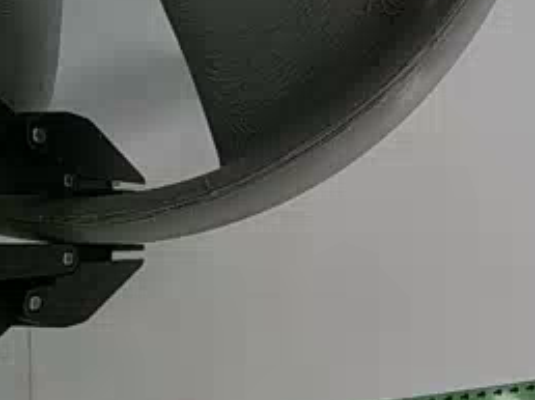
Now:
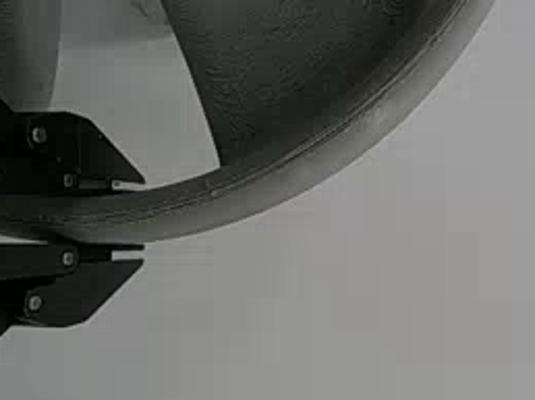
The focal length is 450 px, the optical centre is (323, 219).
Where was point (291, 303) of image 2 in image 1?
[395, 270]
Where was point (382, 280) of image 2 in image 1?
[457, 243]
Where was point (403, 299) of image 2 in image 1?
[474, 255]
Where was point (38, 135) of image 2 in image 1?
on the gripper
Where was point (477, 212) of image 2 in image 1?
[515, 184]
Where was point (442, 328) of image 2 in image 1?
[505, 271]
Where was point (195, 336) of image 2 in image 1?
[330, 306]
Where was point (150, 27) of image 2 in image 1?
hidden
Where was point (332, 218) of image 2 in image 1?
[414, 203]
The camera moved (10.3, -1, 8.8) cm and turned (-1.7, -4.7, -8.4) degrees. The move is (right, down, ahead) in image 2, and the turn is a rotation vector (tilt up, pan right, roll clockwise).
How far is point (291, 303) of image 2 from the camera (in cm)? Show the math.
In image 1: (395, 270)
Lens distortion: small
Corrected for the turn = (395, 270) rotated by (1.7, 4.7, 8.4) degrees = (426, 270)
Parallax in x = 426 − 291 = 135 px
Pixels from centre = 426 − 323 = 103 px
Depth = (focal length × move right − pixels from centre × move ahead) / parallax = (450 × 10.3 − 103 × 8.8) / 135 = (4635 − 906.4) / 135 = 3728.6 / 135 = 27.6 cm
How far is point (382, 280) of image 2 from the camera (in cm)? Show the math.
In image 1: (457, 243)
Lens distortion: small
Corrected for the turn = (457, 243) rotated by (1.7, 4.7, 8.4) degrees = (494, 253)
Parallax in x = 494 − 382 = 112 px
Pixels from centre = 494 − 323 = 171 px
Depth = (focal length × move right − pixels from centre × move ahead) / parallax = (450 × 10.3 − 171 × 8.8) / 112 = (4635 − 1504.8) / 112 = 3130.2 / 112 = 27.9 cm
